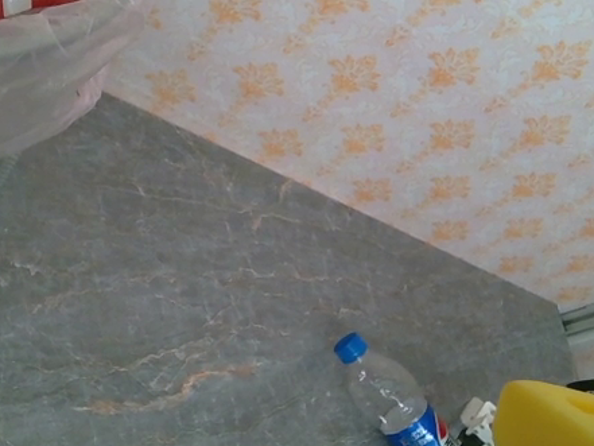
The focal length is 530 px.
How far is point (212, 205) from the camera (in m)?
0.566
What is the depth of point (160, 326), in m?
0.469
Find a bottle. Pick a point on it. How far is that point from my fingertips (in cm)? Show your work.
Where the fingertips would meet: pixel (230, 404), depth ≈ 9.4 cm
Bottle: pixel (387, 395), depth ≈ 51.4 cm
Ahead = object depth - fingertip depth = 51.4 - 9.4 = 42.0 cm
Right of the fingertips ≈ 15.8 cm
Down from the fingertips ≈ 14.7 cm
Straight-line distance = sqrt(ahead^2 + right^2 + down^2) = sqrt(42.0^2 + 15.8^2 + 14.7^2) = 47.2 cm
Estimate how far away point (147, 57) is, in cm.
53.3
